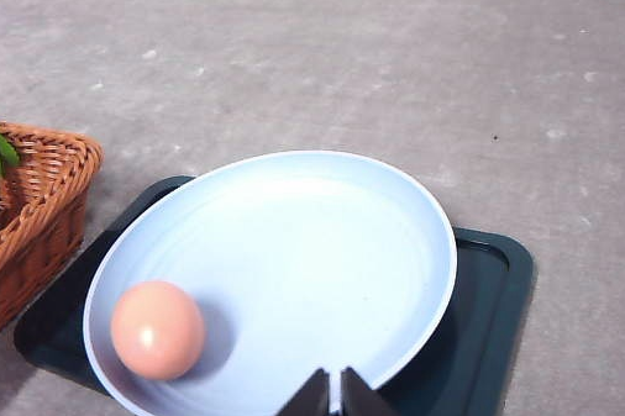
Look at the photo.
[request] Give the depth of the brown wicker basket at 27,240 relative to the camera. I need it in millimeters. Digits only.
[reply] 302
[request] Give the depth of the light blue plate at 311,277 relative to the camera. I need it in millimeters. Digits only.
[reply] 319
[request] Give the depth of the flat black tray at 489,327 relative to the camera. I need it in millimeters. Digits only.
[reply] 282
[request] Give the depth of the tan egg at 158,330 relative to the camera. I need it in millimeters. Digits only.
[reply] 260
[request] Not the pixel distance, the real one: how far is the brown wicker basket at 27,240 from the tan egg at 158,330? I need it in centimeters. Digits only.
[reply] 10.2
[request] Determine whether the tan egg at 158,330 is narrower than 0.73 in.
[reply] nope
